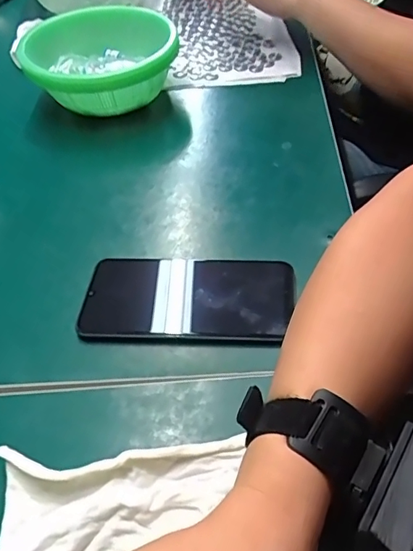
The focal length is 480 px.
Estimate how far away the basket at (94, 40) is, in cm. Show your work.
Edge pixels: (15, 52), (178, 52)
Actual size across the view ~ 17.7 cm
Size in the image = 178 - 15 = 163 px
Distance = focal length * actual size / size in the image = 480 * 17.7 / 163 = 52.1 cm
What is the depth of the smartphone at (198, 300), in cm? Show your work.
Edge pixels: (84, 299), (294, 301)
Actual size across the view ~ 15.6 cm
Size in the image = sqrt((294 - 84)**2 + (301 - 299)**2) = 210 px
Distance = focal length * actual size / size in the image = 480 * 15.6 / 210 = 35.7 cm
